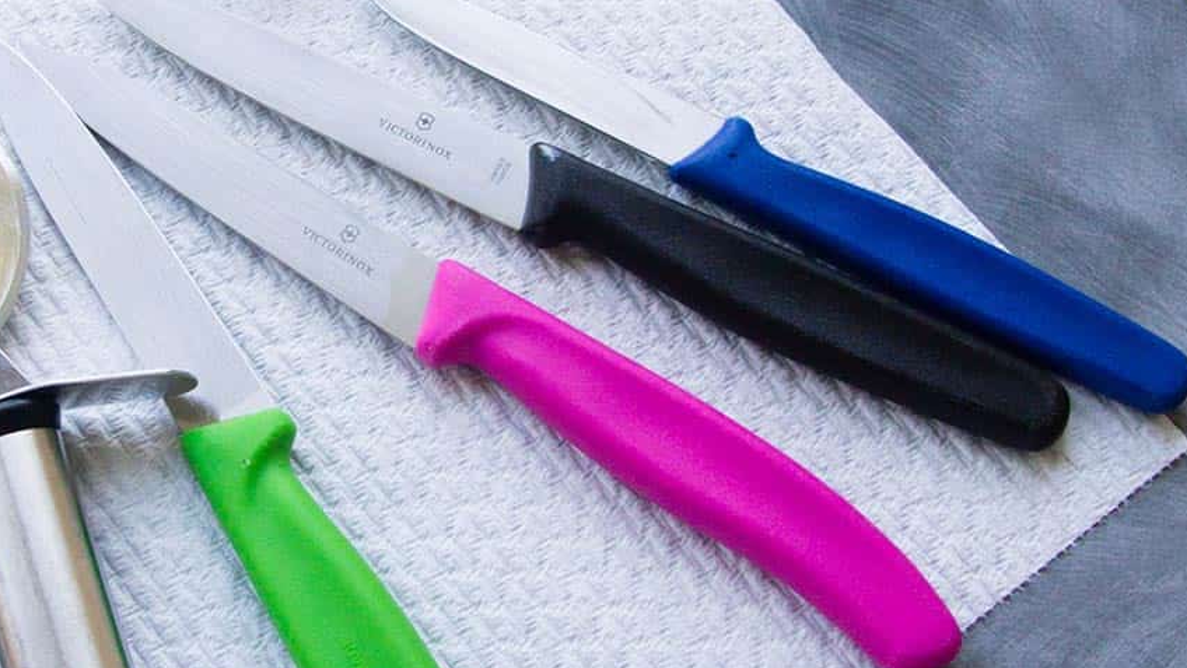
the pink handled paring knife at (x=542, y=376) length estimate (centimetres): 19.1
